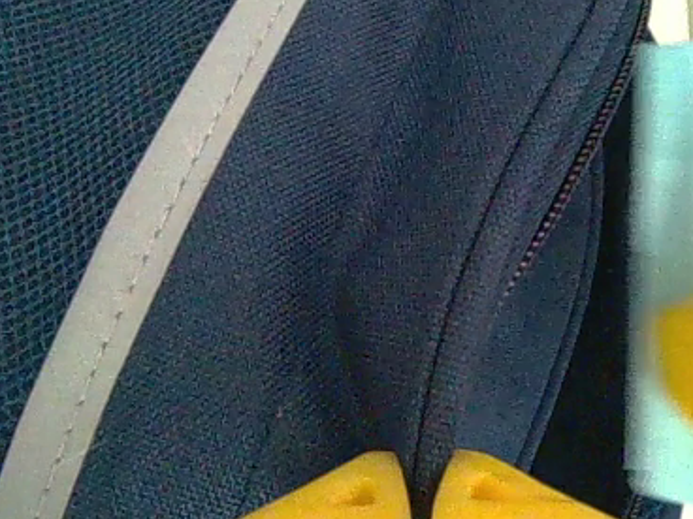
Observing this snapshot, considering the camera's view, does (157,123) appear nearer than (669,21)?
Yes

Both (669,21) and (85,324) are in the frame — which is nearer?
(85,324)

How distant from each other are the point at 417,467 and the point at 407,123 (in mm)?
55

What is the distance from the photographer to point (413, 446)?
9.2 cm

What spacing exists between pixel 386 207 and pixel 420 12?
0.04 metres

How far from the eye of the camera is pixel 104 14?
12.8 centimetres

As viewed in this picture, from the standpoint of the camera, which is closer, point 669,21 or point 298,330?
point 298,330

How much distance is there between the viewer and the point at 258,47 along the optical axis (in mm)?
119

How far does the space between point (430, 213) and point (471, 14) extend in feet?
0.12

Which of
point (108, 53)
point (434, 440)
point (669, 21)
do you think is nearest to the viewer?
point (434, 440)

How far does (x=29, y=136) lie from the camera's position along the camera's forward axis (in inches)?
4.80

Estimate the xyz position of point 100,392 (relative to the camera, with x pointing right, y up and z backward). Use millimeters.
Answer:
(-34, -19, -109)

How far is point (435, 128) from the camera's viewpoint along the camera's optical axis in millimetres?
112

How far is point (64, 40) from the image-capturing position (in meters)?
0.13

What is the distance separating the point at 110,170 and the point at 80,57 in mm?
22

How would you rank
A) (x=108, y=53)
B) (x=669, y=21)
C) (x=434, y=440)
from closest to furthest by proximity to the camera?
(x=434, y=440)
(x=108, y=53)
(x=669, y=21)

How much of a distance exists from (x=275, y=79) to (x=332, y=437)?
5.7 cm

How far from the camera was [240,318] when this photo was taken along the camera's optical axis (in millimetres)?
115

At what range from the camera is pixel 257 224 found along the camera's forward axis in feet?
0.38

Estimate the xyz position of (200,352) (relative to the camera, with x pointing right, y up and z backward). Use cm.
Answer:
(-2.1, -1.4, -11.3)

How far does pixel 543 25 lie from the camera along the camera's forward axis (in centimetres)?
10.8

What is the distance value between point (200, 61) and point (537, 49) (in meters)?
0.05

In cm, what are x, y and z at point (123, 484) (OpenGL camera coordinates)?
(-3.1, -3.2, -10.9)
